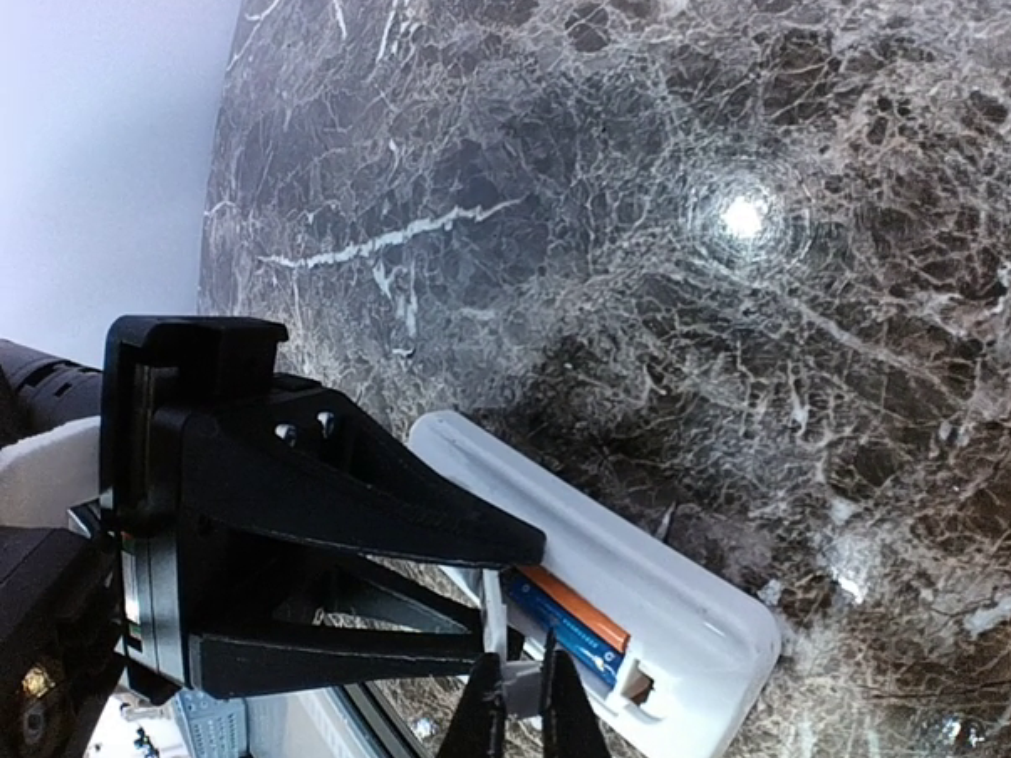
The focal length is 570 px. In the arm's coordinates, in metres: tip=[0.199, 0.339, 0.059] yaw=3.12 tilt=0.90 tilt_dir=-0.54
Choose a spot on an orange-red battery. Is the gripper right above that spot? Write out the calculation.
Orange-red battery: at (560, 592)
Where the gripper would land: (628, 622)
Offset right in the picture: about -0.018 m
Offset up in the picture: about 0.002 m
Picture right, in the arm's axes = (cos(yaw), sin(yaw)) = (cos(3.12), sin(3.12)) = (-1.000, 0.022)
Picture up, in the arm's axes = (-sin(yaw), cos(yaw)) = (-0.022, -1.000)
Move = offset right * picture right + offset up * picture up = -0.018 * (-1.000, 0.022) + 0.002 * (-0.022, -1.000) = (0.018, -0.002) m
Goal = tip + move = (0.199, 0.339) + (0.018, -0.002) = (0.217, 0.337) m
Distance to move = sqrt(0.018^2 + (-0.002)^2) = 0.018 m
Lined up (within 0.02 m)? 0.018 < 0.02, so yes
